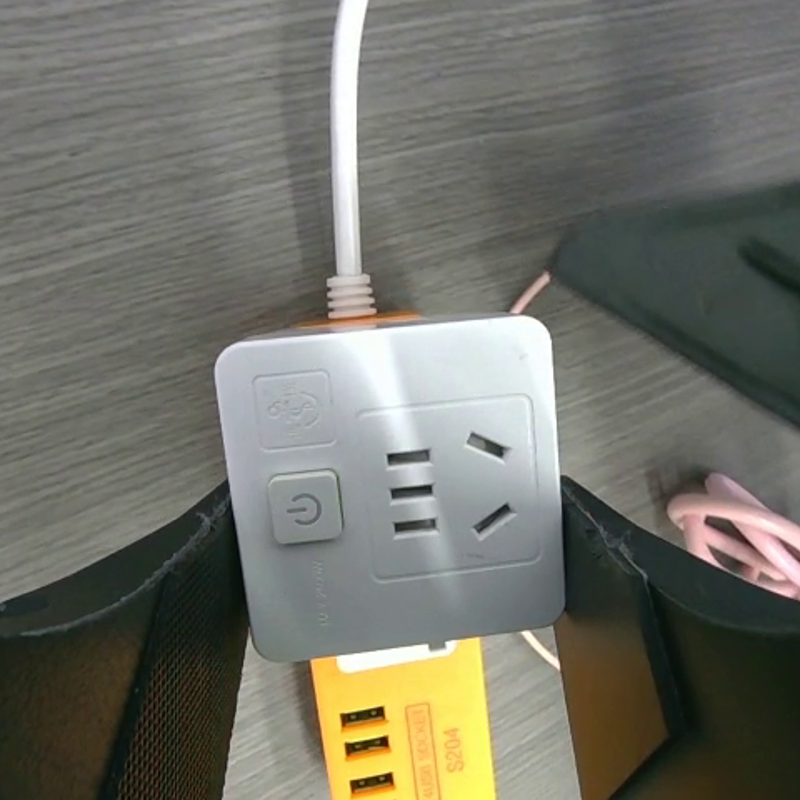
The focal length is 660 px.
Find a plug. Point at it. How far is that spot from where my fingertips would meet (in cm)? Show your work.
Where the fingertips would meet: at (410, 484), depth ≈ 14.9 cm
Plug: at (392, 445), depth ≈ 11.4 cm
Ahead = object depth - fingertip depth = 11.4 - 14.9 = -3.5 cm
Right of the fingertips ≈ -0.2 cm
Down from the fingertips ≈ -1.1 cm
Distance = √(ahead² + right² + down²) = √((-3.5)² + (-0.2)² + (-1.1)²) = 3.7 cm
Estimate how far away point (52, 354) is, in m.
0.174
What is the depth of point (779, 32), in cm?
26.0
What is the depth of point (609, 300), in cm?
13.3
